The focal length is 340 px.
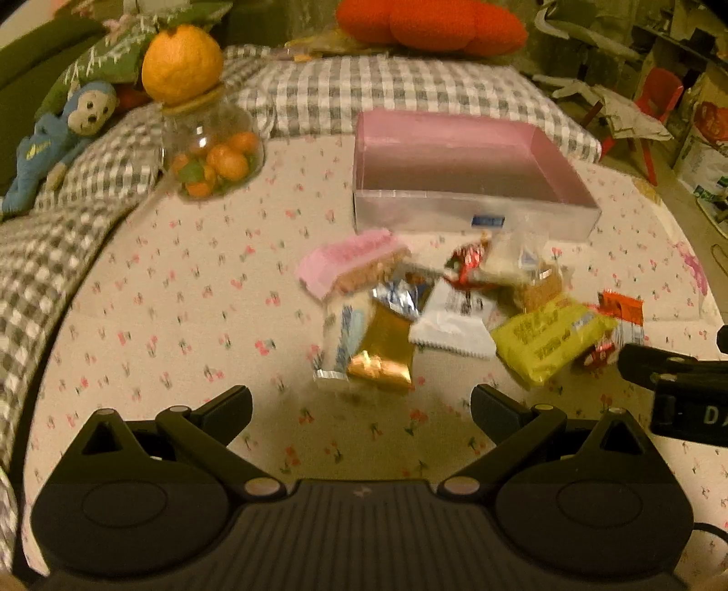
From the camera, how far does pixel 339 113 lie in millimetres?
419

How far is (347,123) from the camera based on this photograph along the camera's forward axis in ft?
1.40

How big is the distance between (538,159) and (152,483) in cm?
50.6

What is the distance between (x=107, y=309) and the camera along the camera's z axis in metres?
0.28

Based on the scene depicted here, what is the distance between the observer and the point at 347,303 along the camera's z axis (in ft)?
0.83

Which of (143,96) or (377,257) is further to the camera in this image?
(143,96)

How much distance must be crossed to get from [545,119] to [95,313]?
64.5 centimetres

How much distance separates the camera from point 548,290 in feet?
0.72

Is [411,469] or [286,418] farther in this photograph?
[286,418]

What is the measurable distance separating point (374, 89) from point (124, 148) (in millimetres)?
382

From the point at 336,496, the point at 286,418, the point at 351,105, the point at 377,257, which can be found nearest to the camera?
the point at 336,496

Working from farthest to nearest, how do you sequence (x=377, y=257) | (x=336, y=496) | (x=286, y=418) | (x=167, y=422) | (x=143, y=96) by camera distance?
(x=143, y=96)
(x=377, y=257)
(x=286, y=418)
(x=167, y=422)
(x=336, y=496)

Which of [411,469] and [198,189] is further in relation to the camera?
[198,189]

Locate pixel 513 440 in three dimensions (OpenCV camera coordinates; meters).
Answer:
(0.038, 0.033, 0.074)

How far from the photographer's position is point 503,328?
0.770 ft

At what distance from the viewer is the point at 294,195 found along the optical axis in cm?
36.5

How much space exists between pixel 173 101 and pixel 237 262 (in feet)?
0.69

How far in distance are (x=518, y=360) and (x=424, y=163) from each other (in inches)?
10.93

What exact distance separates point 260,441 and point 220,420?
12.1cm

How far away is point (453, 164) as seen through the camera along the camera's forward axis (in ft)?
1.26

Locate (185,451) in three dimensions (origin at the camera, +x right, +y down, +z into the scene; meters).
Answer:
(-0.043, 0.035, 0.070)

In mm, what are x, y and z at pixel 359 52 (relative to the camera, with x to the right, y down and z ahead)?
(-3, -467, 487)

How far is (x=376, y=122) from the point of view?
1.322 ft
